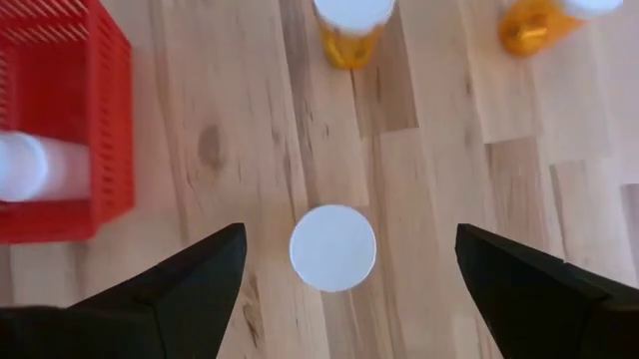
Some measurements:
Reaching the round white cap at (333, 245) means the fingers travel 0.2 in left, 1.3 in down and 1.8 in forward.
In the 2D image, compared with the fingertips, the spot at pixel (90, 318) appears lower.
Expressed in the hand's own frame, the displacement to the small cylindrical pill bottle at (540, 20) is 4.8 in right, 3.1 in up and 4.9 in forward.
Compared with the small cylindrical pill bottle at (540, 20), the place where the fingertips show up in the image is lower.
